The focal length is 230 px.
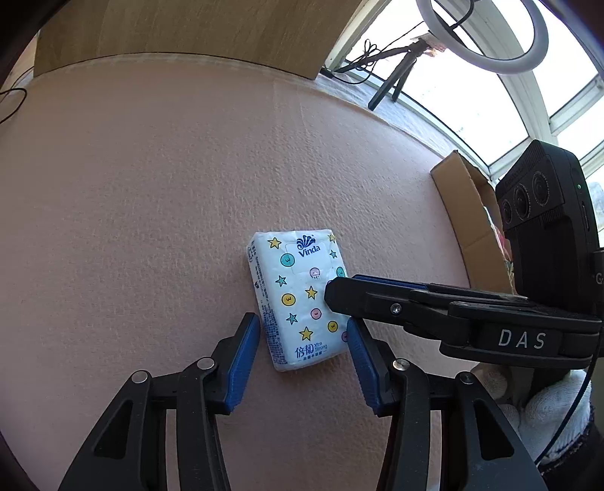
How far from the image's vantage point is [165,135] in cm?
14.8

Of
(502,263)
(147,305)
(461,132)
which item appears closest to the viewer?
(147,305)

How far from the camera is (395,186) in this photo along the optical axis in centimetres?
25.6

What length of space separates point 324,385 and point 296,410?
2.5 centimetres

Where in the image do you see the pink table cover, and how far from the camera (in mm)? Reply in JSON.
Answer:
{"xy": [150, 226], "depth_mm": 121}

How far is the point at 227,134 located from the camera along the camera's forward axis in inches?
6.88

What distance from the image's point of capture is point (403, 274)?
0.663ft

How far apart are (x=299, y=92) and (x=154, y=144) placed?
0.690ft

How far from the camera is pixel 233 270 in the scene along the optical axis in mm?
136

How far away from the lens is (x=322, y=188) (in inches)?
7.76

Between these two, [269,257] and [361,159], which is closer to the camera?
[269,257]

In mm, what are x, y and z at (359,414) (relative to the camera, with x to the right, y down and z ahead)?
(39, 109, 132)

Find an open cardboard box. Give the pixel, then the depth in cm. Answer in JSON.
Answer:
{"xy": [475, 222], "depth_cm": 25.6}

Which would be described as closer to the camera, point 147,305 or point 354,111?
point 147,305

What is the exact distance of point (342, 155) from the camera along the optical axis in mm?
232

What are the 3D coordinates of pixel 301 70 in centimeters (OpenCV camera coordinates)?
(-0.2, -29.8, 28.3)

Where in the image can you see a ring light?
[487, 34]

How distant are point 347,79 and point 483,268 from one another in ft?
1.36

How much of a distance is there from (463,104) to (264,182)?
2.463 feet

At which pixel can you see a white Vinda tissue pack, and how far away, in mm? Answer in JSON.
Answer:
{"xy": [298, 298], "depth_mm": 117}

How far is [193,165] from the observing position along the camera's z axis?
0.492ft
